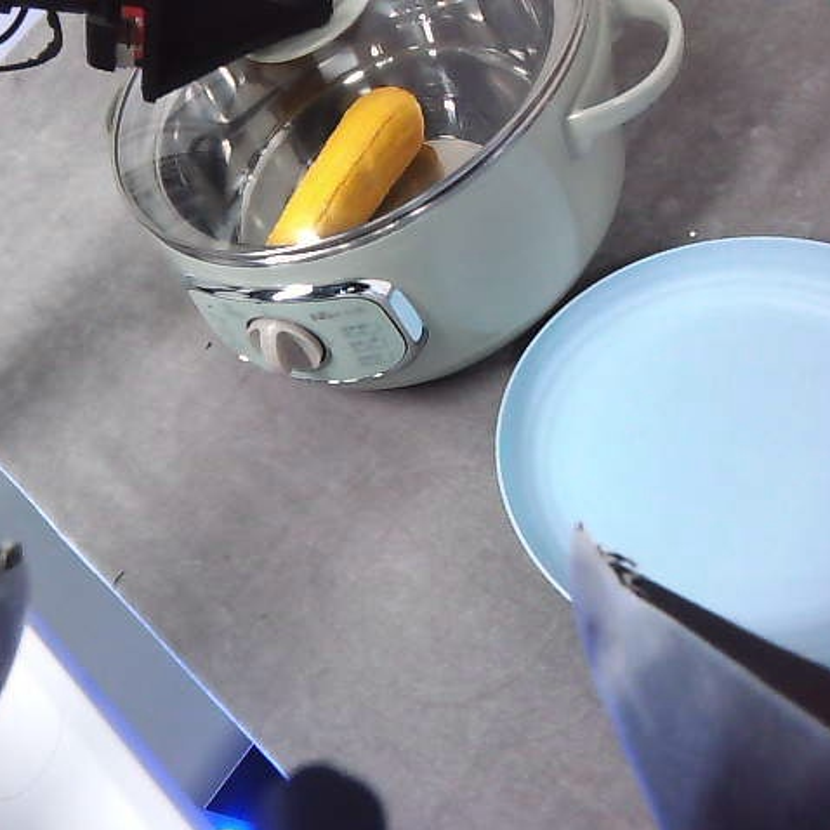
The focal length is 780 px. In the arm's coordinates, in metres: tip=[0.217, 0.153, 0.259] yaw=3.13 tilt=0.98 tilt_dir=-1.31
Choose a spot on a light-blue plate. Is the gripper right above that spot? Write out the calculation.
Light-blue plate: at (676, 407)
Going straight down, the gripper lands at: (517, 773)
Offset right in the image ≈ 0.096 m
Offset up in the image ≈ 0.150 m
Image right, in the arm's axes = (cos(yaw), sin(yaw)) = (cos(3.13), sin(3.13)) = (-1.000, 0.012)
Image up, in the arm's axes = (-sin(yaw), cos(yaw)) = (-0.012, -1.000)
Move = offset right · image right + offset up · image up = 0.096 · (-1.000, 0.012) + 0.150 · (-0.012, -1.000) = (-0.098, -0.149) m
Target = tip + move = (0.217, 0.153) + (-0.098, -0.149) = (0.119, 0.004) m
Distance to move = √((-0.098)² + (-0.149)²) = 0.178 m
Lined up (within 0.02 m)? 0.178 ≥ 0.02, so no
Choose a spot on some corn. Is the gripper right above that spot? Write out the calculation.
Corn: at (374, 143)
Going straight down, the gripper lands at: (517, 773)
Offset right in the image ≈ -0.020 m
Offset up in the image ≈ 0.289 m
Image right, in the arm's axes = (cos(yaw), sin(yaw)) = (cos(3.13), sin(3.13)) = (-1.000, 0.012)
Image up, in the arm's axes = (-sin(yaw), cos(yaw)) = (-0.012, -1.000)
Move = offset right · image right + offset up · image up = -0.020 · (-1.000, 0.012) + 0.289 · (-0.012, -1.000) = (0.017, -0.289) m
Target = tip + move = (0.217, 0.153) + (0.017, -0.289) = (0.234, -0.136) m
Distance to move = √(0.017² + (-0.289)²) = 0.289 m
Lined up (within 0.02 m)? 0.289 ≥ 0.02, so no
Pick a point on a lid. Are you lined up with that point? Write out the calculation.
Lid: at (212, 157)
Going straight down, the gripper lands at: (517, 773)
Offset right in the image ≈ -0.113 m
Offset up in the image ≈ 0.310 m
Image right, in the arm's axes = (cos(yaw), sin(yaw)) = (cos(3.13), sin(3.13)) = (-1.000, 0.012)
Image up, in the arm's axes = (-sin(yaw), cos(yaw)) = (-0.012, -1.000)
Move = offset right · image right + offset up · image up = -0.113 · (-1.000, 0.012) + 0.310 · (-0.012, -1.000) = (0.109, -0.311) m
Target = tip + move = (0.217, 0.153) + (0.109, -0.311) = (0.326, -0.158) m
Distance to move = √(0.109² + (-0.311)²) = 0.330 m
Lined up (within 0.02 m)? 0.330 ≥ 0.02, so no
